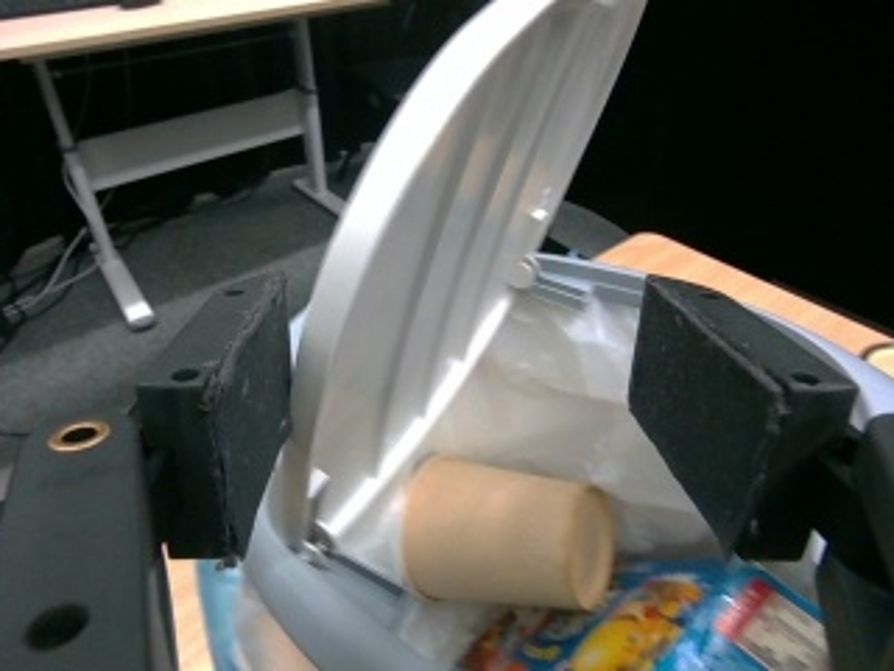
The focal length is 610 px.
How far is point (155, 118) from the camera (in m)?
1.911
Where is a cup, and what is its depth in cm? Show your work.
Location: (509, 532)
Edge pixels: (403, 523), (617, 549)
Size in pixels = sqrt((617 - 403)**2 + (549 - 523)**2) = 216 px
Real size ~ 10.3 cm
Depth = focal length * real size / size in pixels = 610 * 10.3 / 216 = 29.1 cm
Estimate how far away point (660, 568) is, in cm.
26.8
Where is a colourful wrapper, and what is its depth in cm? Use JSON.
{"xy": [669, 622], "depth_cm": 21.9}
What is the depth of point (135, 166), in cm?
178.6
